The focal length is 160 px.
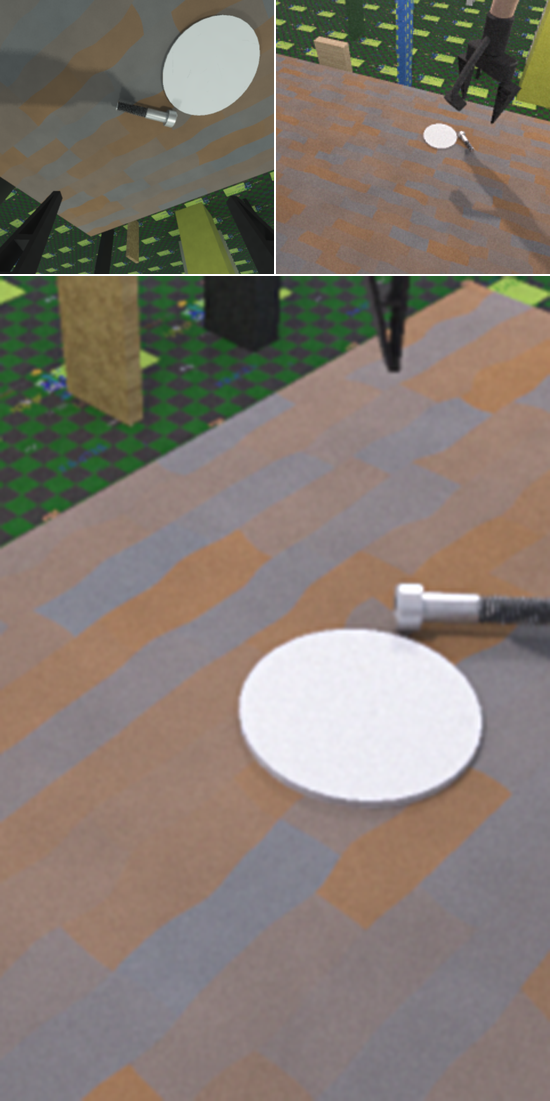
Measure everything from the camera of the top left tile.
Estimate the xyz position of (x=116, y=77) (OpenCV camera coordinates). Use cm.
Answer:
(-2.2, -6.2, 17.2)

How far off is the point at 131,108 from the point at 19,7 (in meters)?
0.131

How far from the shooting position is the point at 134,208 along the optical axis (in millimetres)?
285

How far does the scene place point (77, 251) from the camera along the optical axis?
7.214ft

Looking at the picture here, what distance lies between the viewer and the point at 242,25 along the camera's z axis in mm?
148

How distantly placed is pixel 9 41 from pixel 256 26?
0.226 meters

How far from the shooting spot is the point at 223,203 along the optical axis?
1616 millimetres

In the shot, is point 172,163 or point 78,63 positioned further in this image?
point 172,163

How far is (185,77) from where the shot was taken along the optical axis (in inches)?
6.64

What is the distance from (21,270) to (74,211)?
0.266 metres

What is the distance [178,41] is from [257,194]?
186.4 cm

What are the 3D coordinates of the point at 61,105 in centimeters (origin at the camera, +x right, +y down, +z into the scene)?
(-8.9, -3.7, 18.8)

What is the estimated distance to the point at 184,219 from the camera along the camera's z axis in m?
1.563

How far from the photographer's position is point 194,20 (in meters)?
0.149

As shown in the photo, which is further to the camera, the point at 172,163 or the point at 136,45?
the point at 172,163

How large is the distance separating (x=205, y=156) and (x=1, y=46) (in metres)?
0.261

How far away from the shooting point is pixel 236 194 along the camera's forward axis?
1547mm

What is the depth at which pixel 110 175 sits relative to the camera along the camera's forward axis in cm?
24.4

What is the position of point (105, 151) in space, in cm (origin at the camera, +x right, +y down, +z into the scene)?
(-4.4, 2.0, 22.1)

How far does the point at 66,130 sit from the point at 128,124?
0.081 m
